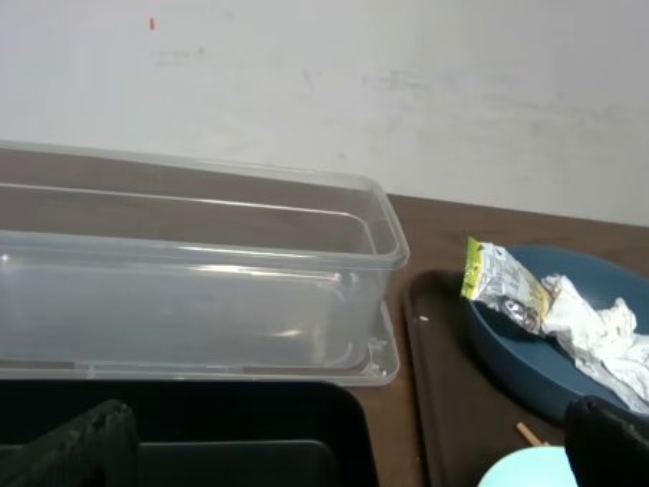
Measured from the fingertips, the black tray near (256, 446) is 197 mm away.
The gap from the gripper tips to the brown serving tray near (470, 414) is around 245 mm.
